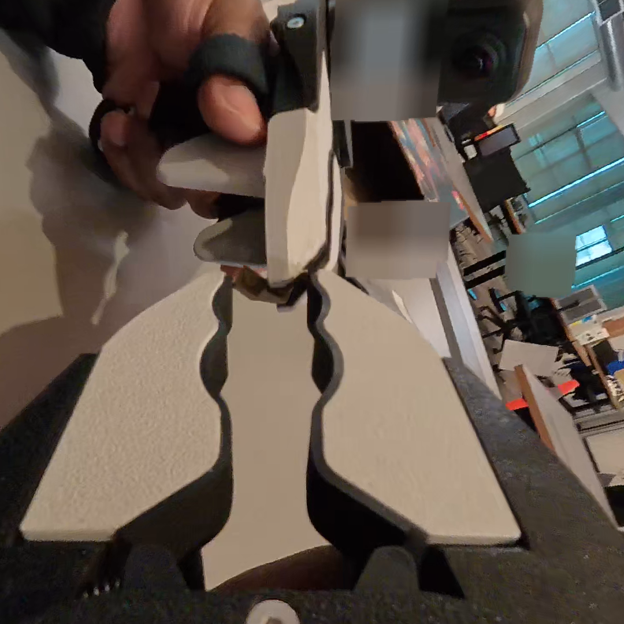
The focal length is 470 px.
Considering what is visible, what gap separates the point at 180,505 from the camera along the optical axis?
0.216 ft

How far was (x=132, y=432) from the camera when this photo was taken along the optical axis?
0.075 metres

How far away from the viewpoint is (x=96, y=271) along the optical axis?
20.4cm

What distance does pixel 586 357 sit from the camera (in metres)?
4.704

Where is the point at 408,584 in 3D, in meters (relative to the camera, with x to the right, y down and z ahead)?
(0.011, 0.033, 0.059)

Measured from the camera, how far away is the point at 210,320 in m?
0.102

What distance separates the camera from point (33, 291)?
0.175 meters

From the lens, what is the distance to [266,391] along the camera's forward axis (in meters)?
0.274

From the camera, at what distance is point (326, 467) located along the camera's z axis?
2.87 inches

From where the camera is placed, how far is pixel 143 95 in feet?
0.666
